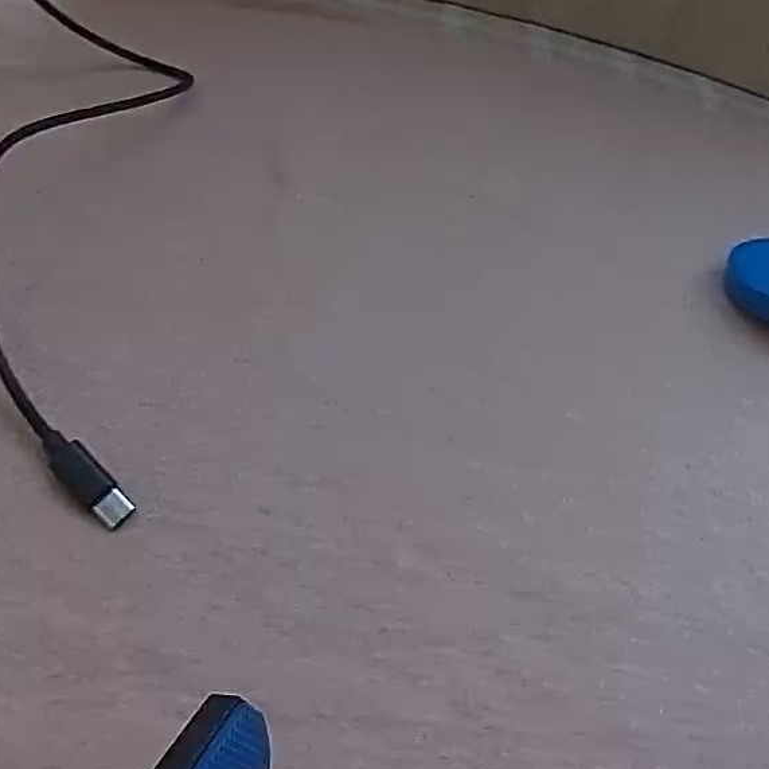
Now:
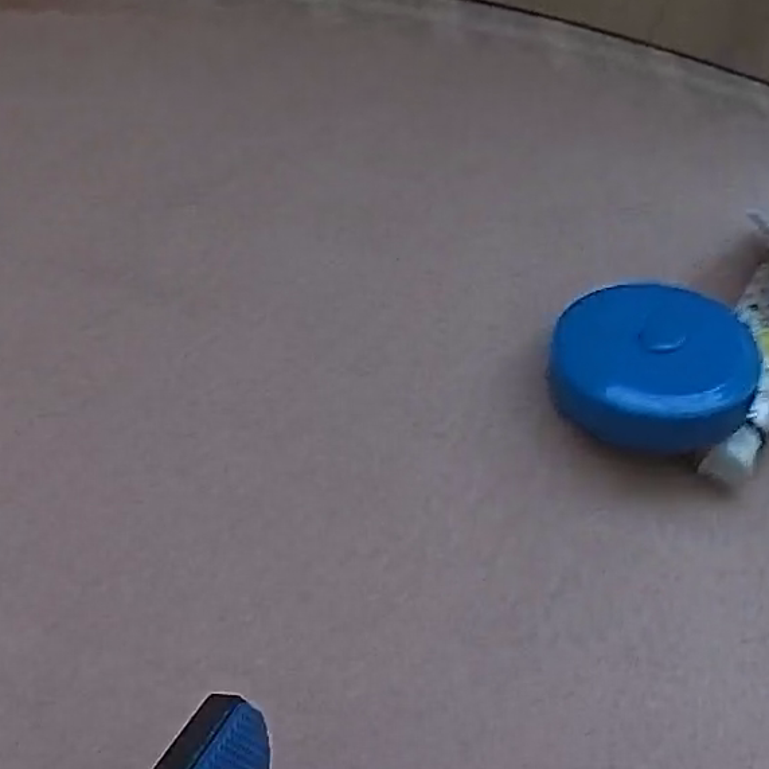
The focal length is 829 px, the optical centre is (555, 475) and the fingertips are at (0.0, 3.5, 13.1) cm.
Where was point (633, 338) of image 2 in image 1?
out of view
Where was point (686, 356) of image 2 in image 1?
out of view
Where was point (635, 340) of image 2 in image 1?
out of view
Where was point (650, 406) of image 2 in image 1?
out of view
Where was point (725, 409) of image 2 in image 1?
out of view
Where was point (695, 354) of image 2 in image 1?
out of view
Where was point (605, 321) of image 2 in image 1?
[759, 253]
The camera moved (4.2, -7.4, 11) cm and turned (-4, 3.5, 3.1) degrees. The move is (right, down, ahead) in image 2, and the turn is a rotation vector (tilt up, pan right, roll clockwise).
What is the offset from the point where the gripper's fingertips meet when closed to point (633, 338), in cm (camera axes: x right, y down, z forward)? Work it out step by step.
Same point in image 1: out of view, so can't triangulate
Estimated depth ≈ 18.9 cm
Right of the camera = (x - centre x) × depth / focal length = (633 - 555) × 18.9 / 829 = 1.8 cm
Down from the camera = (y - centre y) × depth / focal length = (338 - 475) × 18.9 / 829 = -3.1 cm
Offset = (right, down, depth) - fingertips = (1.8, -3.1, 18.9) - (0.0, 3.5, 13.1) = (1.8, -6.6, 5.8) cm
If I closed now, would that point be between the fingertips? no
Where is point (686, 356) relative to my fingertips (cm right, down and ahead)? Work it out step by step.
Same point in image 1: out of view, so can't triangulate
Estimated depth ≈ 18.7 cm
Right of the camera = (x - centre x) × depth / focal length = (686 - 555) × 18.7 / 829 = 3.0 cm
Down from the camera = (y - centre y) × depth / focal length = (356 - 475) × 18.7 / 829 = -2.7 cm
Offset = (right, down, depth) - fingertips = (3.0, -2.7, 18.7) - (0.0, 3.5, 13.1) = (3.0, -6.2, 5.6) cm
If I closed now, would that point be between the fingertips? no
